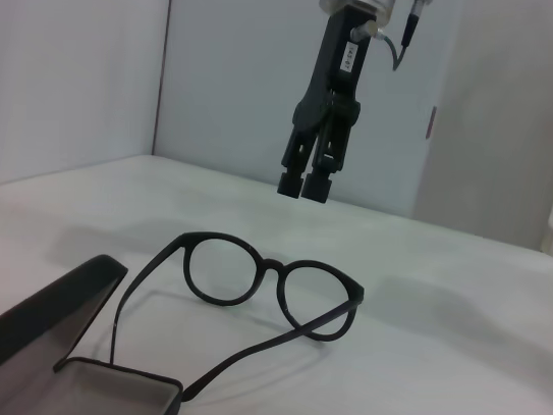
What's the distance from my viewpoint to the spot at pixel (473, 217)? Roughly is fine.
177 cm
How far away from the viewer does the spot at pixel (180, 359) sit? Roughly is fine.
39 cm
Distance, the spot at pixel (243, 113) to the spot at pixel (473, 217)? Roughly is fine.
108 cm
